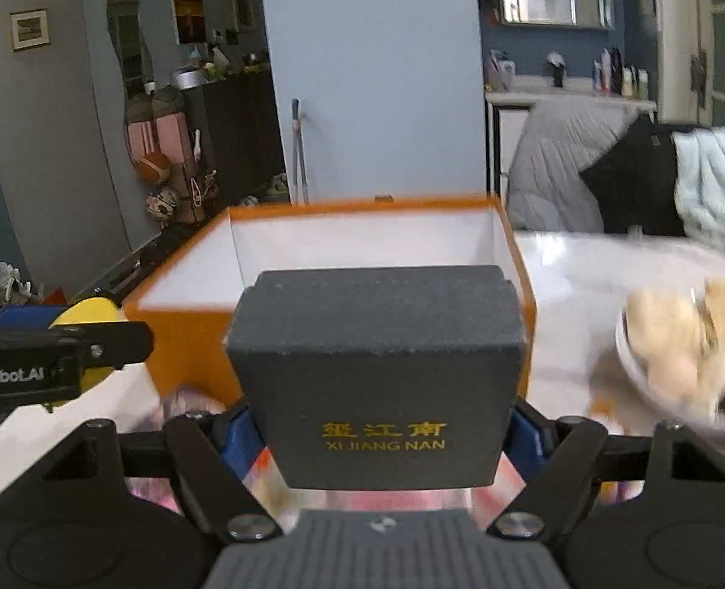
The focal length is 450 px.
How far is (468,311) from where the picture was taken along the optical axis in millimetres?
94

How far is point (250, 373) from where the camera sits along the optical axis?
9.7cm

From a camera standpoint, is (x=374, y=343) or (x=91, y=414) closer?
(x=374, y=343)

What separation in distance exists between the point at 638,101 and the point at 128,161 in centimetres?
279.4

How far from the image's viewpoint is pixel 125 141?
2.442 meters

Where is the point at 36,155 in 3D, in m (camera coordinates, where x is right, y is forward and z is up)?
(-1.658, 1.797, 0.687)

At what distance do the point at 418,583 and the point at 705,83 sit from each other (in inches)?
80.71

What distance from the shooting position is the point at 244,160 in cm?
317.1

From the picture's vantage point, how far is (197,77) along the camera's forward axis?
2695 mm

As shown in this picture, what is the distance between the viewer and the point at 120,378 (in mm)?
427

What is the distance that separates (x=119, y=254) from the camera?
2458 millimetres

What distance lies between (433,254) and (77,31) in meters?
2.597

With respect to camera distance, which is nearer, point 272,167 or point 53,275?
point 53,275

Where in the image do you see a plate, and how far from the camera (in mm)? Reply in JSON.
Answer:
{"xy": [638, 368], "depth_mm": 308}

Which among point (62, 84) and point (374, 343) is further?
point (62, 84)

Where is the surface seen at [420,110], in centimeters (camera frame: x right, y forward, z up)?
(23.6, 178.8, 76.7)

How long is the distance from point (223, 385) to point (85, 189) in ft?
7.975

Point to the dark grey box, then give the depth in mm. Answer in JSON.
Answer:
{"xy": [376, 362], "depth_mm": 92}

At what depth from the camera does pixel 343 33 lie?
1680mm
